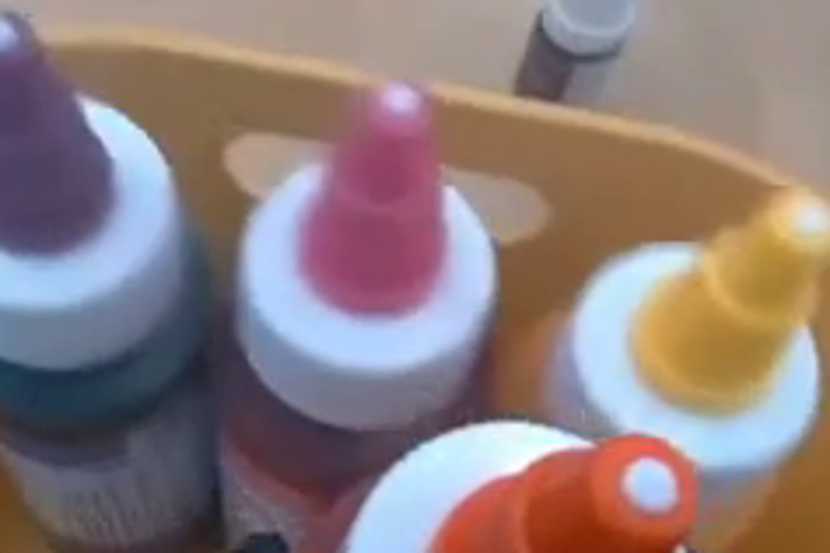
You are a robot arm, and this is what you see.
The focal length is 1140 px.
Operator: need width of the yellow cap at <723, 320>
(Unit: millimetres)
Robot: approx. 11mm
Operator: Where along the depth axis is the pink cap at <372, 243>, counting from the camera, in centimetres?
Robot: approx. 10.8cm
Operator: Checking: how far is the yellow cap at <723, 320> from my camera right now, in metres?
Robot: approx. 0.105m
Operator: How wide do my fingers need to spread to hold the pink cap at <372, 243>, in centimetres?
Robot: approx. 1.1cm
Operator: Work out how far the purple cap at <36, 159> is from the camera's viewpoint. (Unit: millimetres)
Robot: approx. 105mm
